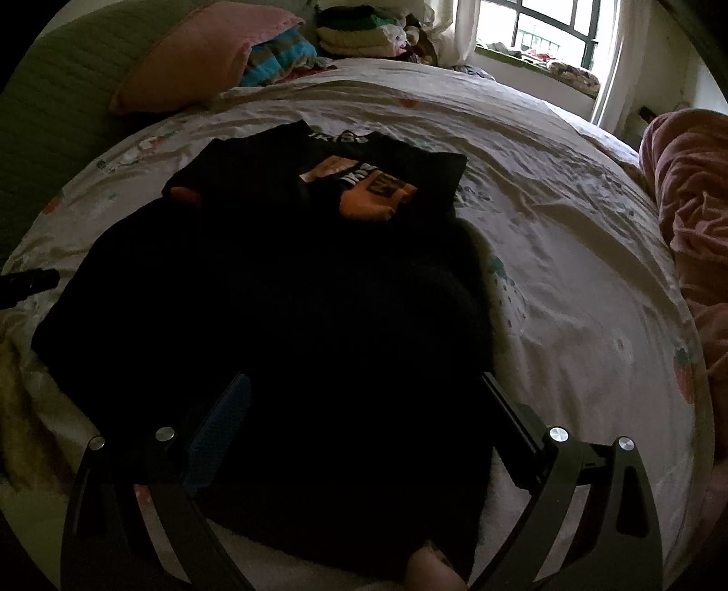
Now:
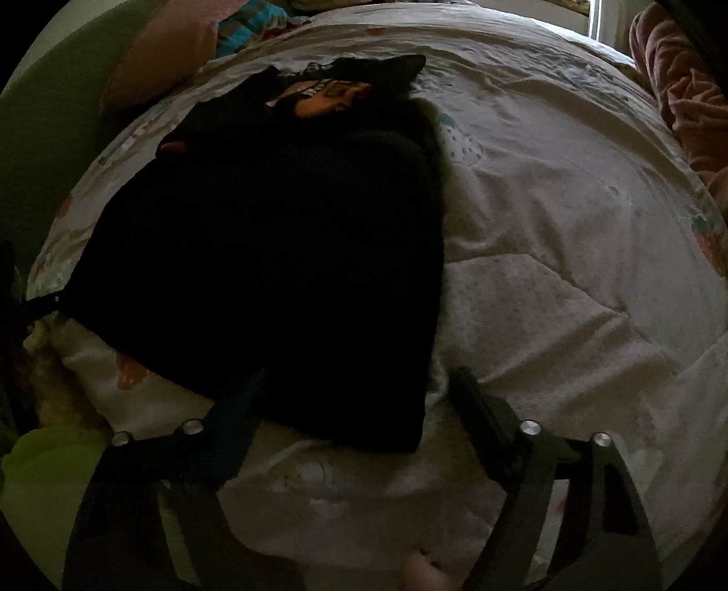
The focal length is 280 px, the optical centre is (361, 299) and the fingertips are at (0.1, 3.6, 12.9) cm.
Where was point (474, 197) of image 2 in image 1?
[521, 373]
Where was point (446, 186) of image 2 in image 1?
[499, 359]
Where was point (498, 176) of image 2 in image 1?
[541, 347]
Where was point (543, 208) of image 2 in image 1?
[569, 380]
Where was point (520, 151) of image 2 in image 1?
[555, 308]
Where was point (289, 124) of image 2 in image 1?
[326, 214]
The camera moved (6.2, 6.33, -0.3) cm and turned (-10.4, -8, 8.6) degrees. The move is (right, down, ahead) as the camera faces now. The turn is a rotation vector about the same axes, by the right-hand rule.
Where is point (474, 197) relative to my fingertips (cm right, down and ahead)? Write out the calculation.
Same point in image 1: (521, 373)
Lens distortion: too large to triangulate
Depth by eye ~ 15.1 cm
Right of the camera ~ 6.8 cm
Down from the camera ~ -6.1 cm
From the fingertips = (right, down, depth) - fingertips = (6.8, -6.1, 15.1) - (0.1, 3.6, 12.9) = (6.7, -9.7, 2.2) cm
Between the fingers? no
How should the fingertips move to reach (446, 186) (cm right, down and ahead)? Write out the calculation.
Same point in image 1: (499, 359)
Lens distortion: too large to triangulate
Depth by eye ~ 15.7 cm
Right of the camera ~ 5.2 cm
Down from the camera ~ -6.9 cm
From the fingertips = (right, down, depth) - fingertips = (5.2, -6.9, 15.7) - (0.1, 3.6, 12.9) = (5.1, -10.5, 2.8) cm
Between the fingers? no
